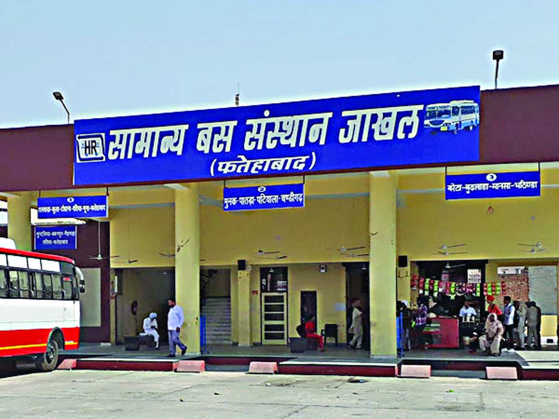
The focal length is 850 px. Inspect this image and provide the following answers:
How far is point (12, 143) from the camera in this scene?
24531mm

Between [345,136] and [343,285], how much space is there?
28.0ft

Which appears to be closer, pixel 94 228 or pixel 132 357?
pixel 132 357

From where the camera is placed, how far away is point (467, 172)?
74.1 ft

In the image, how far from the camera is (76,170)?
77.7 feet

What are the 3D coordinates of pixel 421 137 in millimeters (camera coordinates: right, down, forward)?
(3462, -1758, 20719)

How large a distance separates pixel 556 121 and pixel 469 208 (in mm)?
6029

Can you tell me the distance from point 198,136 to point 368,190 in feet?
20.1

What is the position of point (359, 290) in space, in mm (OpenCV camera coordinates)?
(2737, 2790, 29125)

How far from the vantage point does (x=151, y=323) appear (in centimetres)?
2808

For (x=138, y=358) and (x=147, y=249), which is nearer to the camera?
(x=138, y=358)

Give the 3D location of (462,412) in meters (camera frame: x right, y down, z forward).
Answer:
(3.00, 3.34, 13.95)

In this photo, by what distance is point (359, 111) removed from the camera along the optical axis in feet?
69.6

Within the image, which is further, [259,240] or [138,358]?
[259,240]

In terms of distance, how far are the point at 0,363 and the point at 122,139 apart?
7186mm

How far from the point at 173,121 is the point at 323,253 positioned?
7.40 m

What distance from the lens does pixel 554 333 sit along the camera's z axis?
31.8 metres

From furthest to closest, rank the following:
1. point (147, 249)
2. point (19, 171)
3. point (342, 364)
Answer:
point (147, 249)
point (19, 171)
point (342, 364)

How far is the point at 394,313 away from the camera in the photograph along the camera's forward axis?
21.8 metres

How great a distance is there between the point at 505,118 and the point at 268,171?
19.9 ft

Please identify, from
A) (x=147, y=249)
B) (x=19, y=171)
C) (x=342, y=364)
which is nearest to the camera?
(x=342, y=364)

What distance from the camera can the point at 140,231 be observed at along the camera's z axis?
2947 centimetres

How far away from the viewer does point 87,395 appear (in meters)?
16.7
